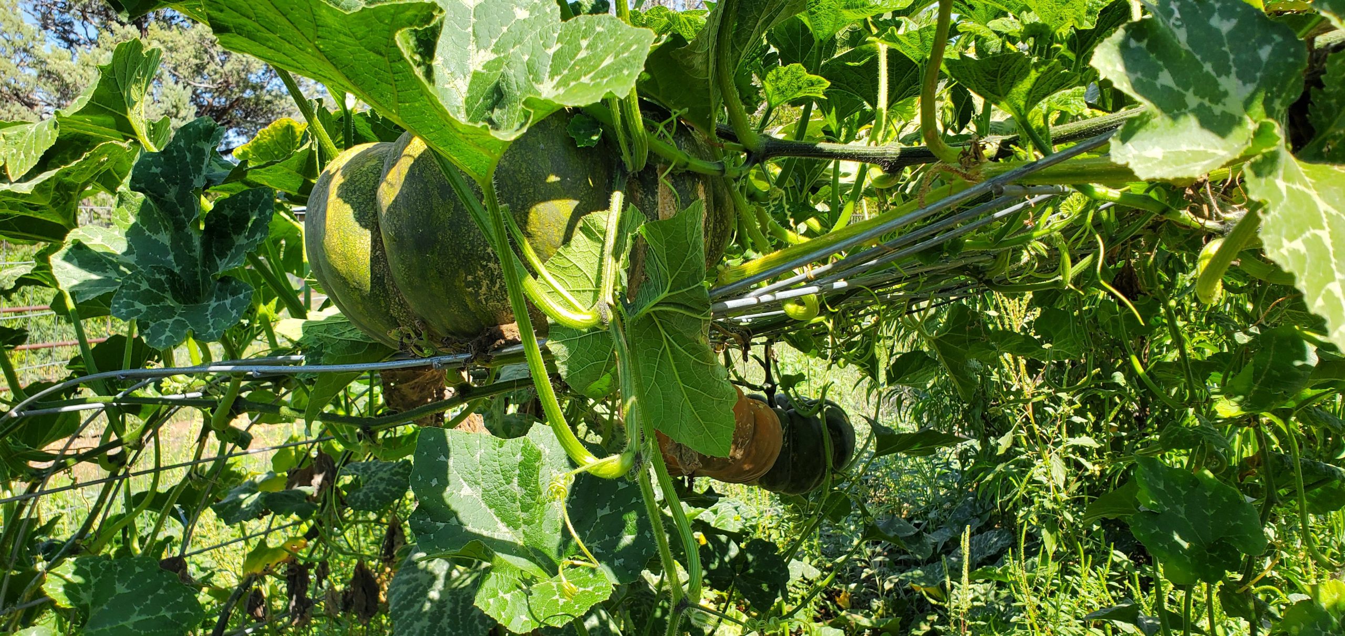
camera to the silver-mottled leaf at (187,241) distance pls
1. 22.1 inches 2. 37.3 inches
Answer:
2.
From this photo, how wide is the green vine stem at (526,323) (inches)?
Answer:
0.4 inches
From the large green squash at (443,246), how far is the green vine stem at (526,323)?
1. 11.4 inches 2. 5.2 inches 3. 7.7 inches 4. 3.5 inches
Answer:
2.
